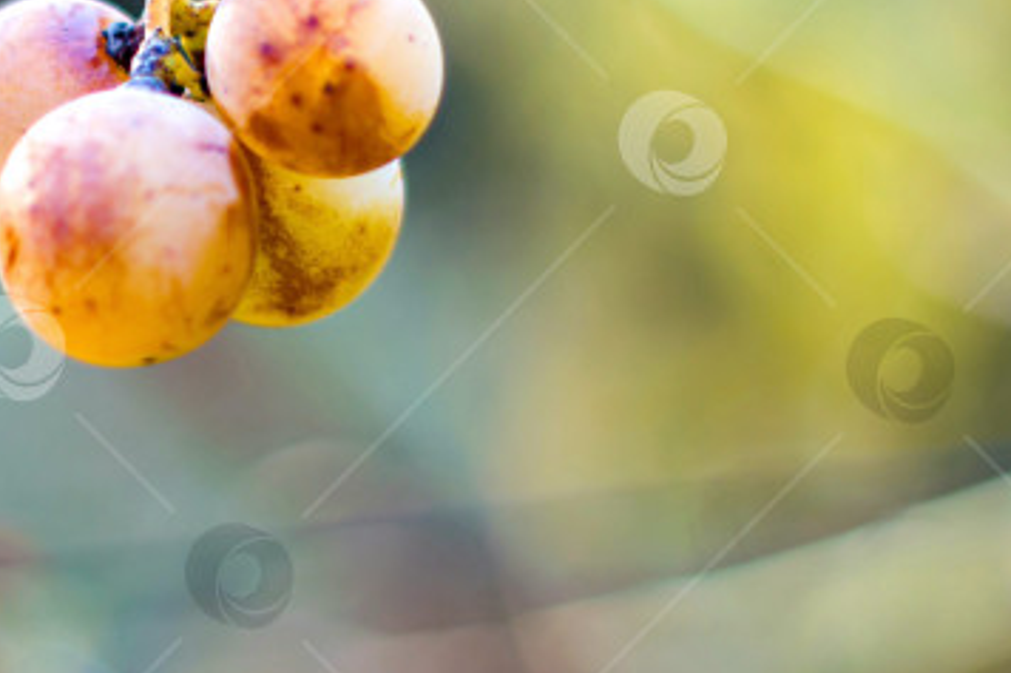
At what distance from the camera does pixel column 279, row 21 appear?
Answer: 12.9 cm
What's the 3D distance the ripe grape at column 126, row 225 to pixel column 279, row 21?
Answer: 1.4 cm
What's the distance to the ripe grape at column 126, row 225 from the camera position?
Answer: 12.5 cm
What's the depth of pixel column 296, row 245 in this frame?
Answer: 14.0 cm
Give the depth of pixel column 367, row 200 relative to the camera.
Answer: 14.0 cm
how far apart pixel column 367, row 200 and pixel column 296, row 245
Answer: 0.5 cm
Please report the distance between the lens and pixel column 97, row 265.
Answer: 12.6 cm
